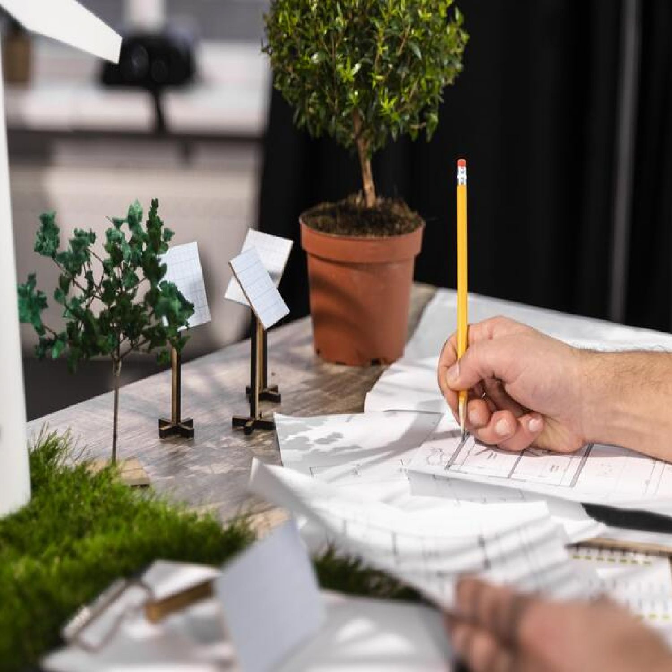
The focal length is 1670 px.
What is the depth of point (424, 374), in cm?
129.2
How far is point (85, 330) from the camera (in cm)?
104.5
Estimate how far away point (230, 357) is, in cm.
132.9
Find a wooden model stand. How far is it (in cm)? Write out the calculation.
Location: (256, 385)
Edge pixels: (251, 433), (259, 319)
Size in pixels = √((259 − 251)² + (433 − 319)²) = 114 px
Actual size ≈ 8.2 cm
Depth = focal length × actual size / size in pixels = 1670 × 8.2 / 114 = 120.1 cm
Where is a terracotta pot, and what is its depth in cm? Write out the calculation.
Location: (360, 294)
Edge pixels: (359, 238), (360, 365)
Size in pixels = √((360 − 359)² + (365 − 238)²) = 127 px
Actual size ≈ 10.0 cm
Depth = focal length × actual size / size in pixels = 1670 × 10.0 / 127 = 131.5 cm
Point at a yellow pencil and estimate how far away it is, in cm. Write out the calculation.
Location: (462, 279)
Edge pixels: (462, 158), (463, 437)
Size in pixels = √((463 − 462)² + (437 − 158)²) = 279 px
Actual size ≈ 18.8 cm
Depth = focal length × actual size / size in pixels = 1670 × 18.8 / 279 = 112.5 cm
